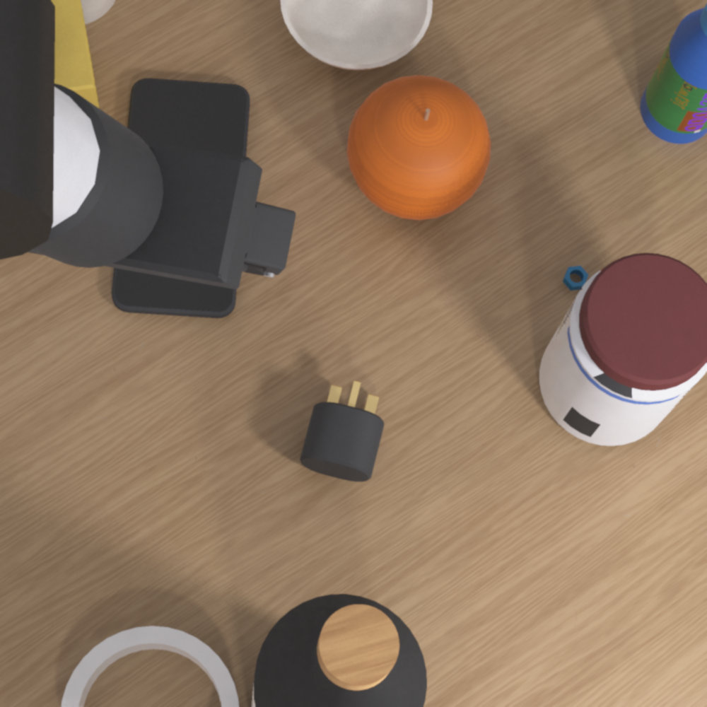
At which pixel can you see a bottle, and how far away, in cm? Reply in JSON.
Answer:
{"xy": [340, 657], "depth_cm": 60.9}

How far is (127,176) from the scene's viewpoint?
0.61m

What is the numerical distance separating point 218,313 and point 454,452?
0.16 meters

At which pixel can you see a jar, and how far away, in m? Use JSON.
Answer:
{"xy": [627, 349], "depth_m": 0.846}

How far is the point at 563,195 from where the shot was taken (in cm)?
100.2

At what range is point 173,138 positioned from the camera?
0.99m

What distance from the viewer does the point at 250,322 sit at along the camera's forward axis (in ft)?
3.16

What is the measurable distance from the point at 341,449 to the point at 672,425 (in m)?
0.20

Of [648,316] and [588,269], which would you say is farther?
[588,269]

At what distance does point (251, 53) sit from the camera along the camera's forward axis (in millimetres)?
1018

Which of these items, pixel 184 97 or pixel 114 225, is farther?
pixel 184 97

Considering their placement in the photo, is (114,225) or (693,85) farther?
(693,85)

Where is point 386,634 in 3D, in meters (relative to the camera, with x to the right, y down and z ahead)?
(0.012, 0.105, 0.613)

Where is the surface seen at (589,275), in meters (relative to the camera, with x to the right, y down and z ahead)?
(0.142, -0.047, 0.988)

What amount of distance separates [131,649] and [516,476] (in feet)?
0.78

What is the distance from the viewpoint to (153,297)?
95.6 centimetres

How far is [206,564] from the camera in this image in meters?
0.92

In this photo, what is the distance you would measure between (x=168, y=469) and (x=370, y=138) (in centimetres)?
22.0

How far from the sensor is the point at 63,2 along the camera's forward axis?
922 millimetres
